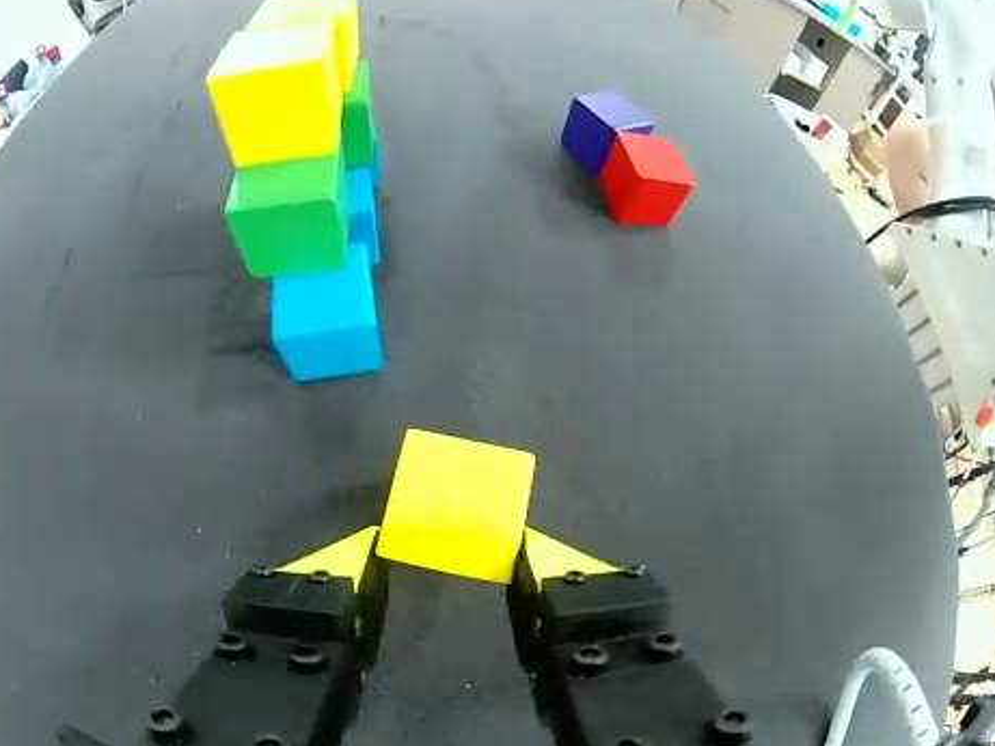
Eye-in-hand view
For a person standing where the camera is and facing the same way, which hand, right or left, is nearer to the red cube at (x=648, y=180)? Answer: right
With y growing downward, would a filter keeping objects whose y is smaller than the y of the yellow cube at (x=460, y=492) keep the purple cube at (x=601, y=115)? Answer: yes
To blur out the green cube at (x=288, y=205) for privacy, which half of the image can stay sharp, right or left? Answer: right
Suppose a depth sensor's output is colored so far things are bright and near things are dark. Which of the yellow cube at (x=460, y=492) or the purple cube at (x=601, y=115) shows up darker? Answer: the yellow cube
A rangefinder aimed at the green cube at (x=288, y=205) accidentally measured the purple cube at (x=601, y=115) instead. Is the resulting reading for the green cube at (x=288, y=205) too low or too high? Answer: too high
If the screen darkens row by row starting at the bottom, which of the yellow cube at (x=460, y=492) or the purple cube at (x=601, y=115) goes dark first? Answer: the yellow cube
